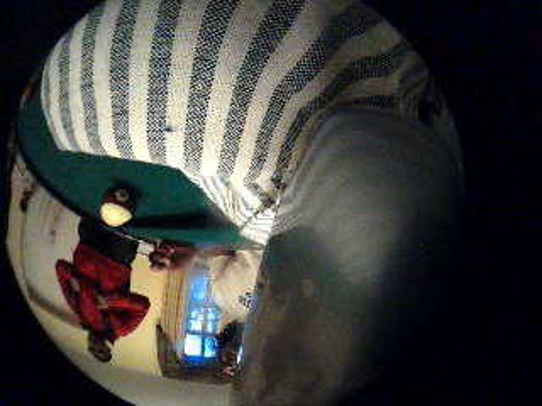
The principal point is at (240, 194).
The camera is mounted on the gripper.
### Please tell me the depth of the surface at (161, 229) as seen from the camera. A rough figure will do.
24cm

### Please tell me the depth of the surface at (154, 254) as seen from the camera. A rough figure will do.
24cm

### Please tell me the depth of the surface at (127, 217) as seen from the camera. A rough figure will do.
15cm

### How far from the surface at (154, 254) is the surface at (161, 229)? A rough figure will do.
7cm

